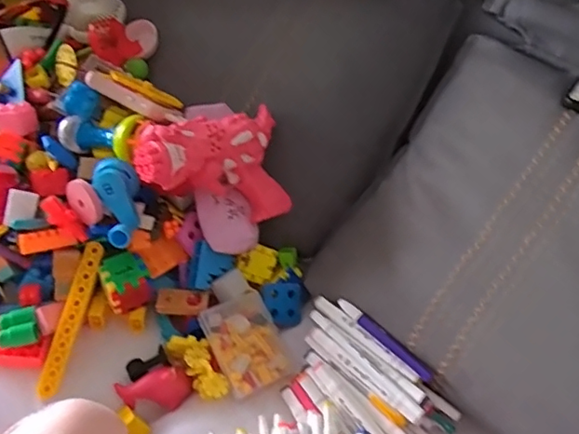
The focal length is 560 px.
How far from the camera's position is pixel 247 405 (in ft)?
2.042

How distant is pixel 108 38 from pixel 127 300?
37.7 centimetres

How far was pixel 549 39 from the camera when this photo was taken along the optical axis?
2.245 feet

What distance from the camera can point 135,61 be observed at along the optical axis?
785 millimetres

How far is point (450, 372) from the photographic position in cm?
57.5

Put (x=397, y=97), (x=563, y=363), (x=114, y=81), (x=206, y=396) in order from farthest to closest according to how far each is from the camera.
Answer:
(x=397, y=97)
(x=114, y=81)
(x=206, y=396)
(x=563, y=363)

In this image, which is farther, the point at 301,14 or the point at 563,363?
the point at 301,14

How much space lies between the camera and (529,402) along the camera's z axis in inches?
21.93

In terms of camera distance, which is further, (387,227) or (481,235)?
(387,227)

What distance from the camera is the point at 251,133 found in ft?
2.189

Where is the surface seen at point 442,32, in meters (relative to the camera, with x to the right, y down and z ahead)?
(0.207, -0.250, 0.754)

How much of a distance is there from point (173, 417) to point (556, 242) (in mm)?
453

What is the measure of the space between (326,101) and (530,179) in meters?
0.300

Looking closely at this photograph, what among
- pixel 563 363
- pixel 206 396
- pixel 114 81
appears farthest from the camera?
pixel 114 81

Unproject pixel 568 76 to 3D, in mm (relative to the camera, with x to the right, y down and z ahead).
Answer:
(335, -168, 670)

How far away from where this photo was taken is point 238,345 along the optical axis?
25.27 inches

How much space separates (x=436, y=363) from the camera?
1.908ft

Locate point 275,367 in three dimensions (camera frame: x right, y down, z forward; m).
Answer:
(-0.017, 0.174, 0.644)

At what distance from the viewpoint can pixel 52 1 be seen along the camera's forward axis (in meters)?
0.770

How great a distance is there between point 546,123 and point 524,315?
8.61 inches

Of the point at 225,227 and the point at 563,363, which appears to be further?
the point at 225,227

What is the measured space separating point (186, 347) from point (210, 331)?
33mm

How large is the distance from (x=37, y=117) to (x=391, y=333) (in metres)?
0.517
